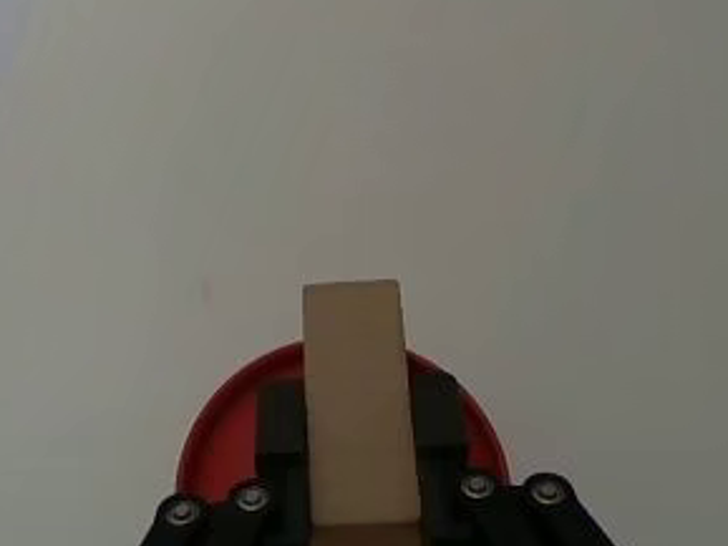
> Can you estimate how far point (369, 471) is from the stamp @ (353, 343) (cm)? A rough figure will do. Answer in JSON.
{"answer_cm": 2}
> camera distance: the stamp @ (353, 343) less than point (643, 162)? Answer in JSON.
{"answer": true}
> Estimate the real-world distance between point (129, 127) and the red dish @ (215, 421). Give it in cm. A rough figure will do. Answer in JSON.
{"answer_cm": 9}
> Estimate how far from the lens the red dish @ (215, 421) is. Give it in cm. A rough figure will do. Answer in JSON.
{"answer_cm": 20}
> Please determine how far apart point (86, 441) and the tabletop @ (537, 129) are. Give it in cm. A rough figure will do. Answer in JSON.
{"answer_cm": 13}
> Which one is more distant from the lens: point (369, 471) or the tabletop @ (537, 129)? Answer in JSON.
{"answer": "tabletop @ (537, 129)"}
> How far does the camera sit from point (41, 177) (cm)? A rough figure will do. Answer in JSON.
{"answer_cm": 24}
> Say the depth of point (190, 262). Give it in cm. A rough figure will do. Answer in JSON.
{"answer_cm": 23}
